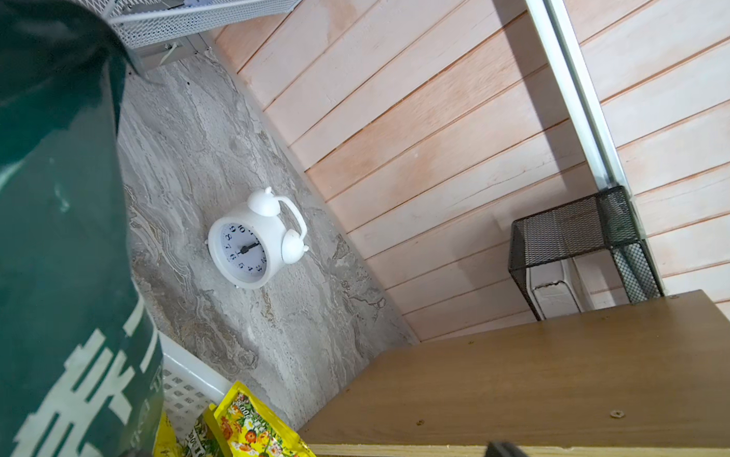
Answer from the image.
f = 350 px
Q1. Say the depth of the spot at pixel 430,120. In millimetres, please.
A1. 538 millimetres

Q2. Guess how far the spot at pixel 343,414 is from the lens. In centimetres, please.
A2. 39.3 centimetres

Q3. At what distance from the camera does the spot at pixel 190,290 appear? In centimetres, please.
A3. 35.5 centimetres

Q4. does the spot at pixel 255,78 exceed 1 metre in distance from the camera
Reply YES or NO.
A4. NO

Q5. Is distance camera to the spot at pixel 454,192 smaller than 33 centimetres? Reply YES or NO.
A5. NO

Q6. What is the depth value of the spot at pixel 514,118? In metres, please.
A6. 0.514 metres

